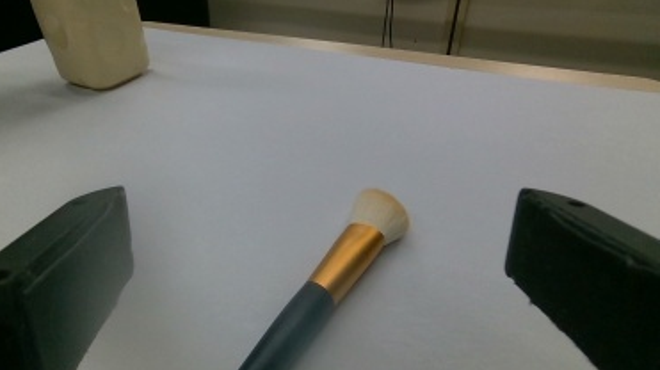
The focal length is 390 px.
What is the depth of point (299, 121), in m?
0.333
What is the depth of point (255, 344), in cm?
17.0
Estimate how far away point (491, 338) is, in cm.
16.5
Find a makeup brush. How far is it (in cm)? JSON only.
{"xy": [378, 225], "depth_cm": 20.2}
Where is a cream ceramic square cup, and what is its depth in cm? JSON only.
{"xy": [84, 8], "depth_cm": 36.5}
